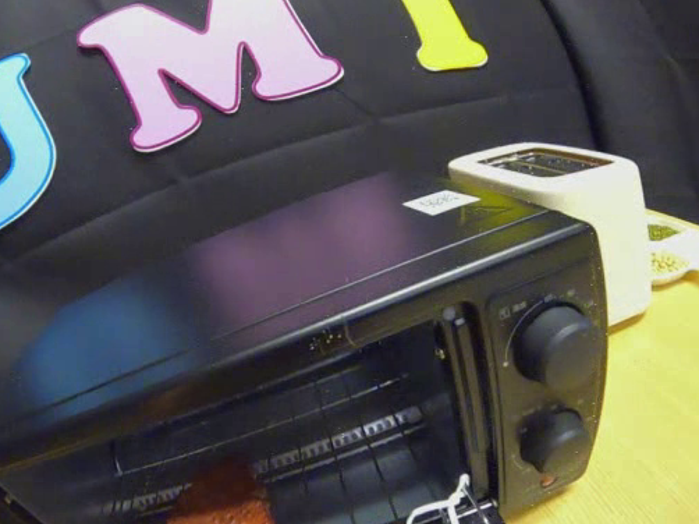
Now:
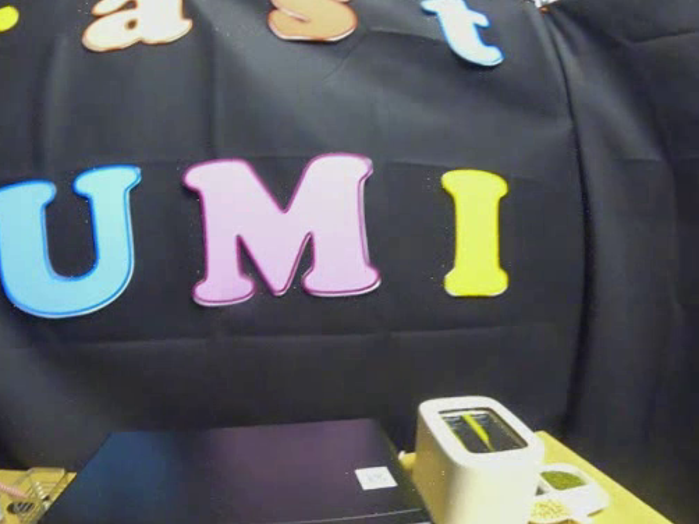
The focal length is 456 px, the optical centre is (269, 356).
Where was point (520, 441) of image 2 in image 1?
[599, 161]
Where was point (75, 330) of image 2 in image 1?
[20, 241]
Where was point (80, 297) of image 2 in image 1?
[8, 200]
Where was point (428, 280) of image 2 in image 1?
[397, 61]
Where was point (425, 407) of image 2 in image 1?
[457, 163]
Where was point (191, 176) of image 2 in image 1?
[85, 36]
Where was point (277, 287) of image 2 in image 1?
[227, 106]
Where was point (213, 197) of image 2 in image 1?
[117, 45]
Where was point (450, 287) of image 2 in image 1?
[426, 63]
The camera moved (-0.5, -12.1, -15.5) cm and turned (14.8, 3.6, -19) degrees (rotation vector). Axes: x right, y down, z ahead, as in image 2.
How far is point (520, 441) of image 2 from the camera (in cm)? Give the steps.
In image 1: (599, 161)
Lens distortion: too large to triangulate
Depth ≈ 46.7 cm
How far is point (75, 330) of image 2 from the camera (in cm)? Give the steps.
In image 1: (20, 241)
Lens distortion: too large to triangulate
Depth ≈ 81.2 cm
